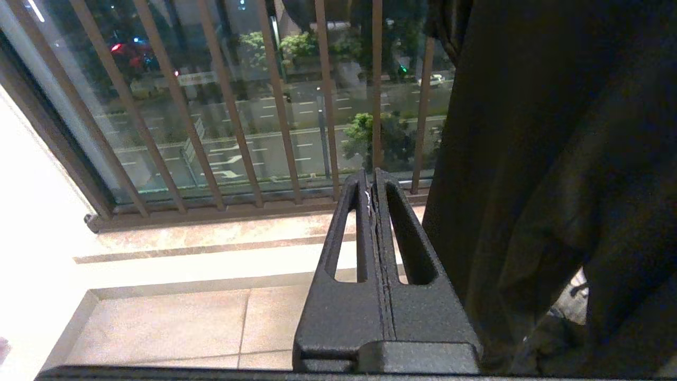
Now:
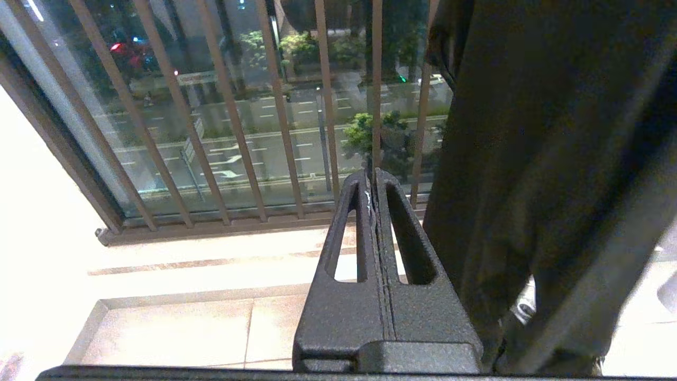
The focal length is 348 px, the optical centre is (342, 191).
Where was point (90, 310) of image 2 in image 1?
[80, 301]
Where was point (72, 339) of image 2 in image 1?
[60, 330]
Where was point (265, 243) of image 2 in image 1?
[262, 230]
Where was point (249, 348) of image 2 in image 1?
[245, 339]
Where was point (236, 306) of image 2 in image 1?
[231, 296]
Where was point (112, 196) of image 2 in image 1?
[104, 184]
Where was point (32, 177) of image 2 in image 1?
[15, 158]
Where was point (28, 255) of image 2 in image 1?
[12, 241]
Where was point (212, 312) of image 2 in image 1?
[207, 302]
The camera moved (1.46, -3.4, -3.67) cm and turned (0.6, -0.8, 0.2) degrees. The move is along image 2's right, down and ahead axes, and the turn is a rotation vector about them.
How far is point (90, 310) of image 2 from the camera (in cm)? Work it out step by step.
Same point in image 1: (80, 301)
Lens distortion: small
Without the rotation = (80, 301) rotated by (-0.6, 0.8, -0.2) degrees = (87, 305)
Disparity in y = 305 − 310 = -5 px, too small to triangulate
Depth ≈ 119.5 cm
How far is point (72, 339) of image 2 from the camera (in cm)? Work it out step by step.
Same point in image 1: (60, 330)
Lens distortion: too large to triangulate
Depth ≈ 113.7 cm
